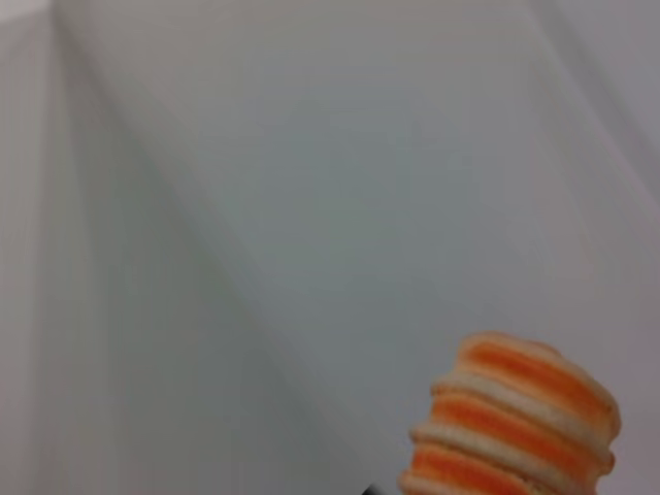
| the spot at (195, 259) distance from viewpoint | 0.44 m. |
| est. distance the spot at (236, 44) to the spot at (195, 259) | 0.15 m. |
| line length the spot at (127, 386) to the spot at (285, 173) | 0.17 m. |
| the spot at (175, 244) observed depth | 0.44 m. |
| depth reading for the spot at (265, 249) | 0.45 m. |
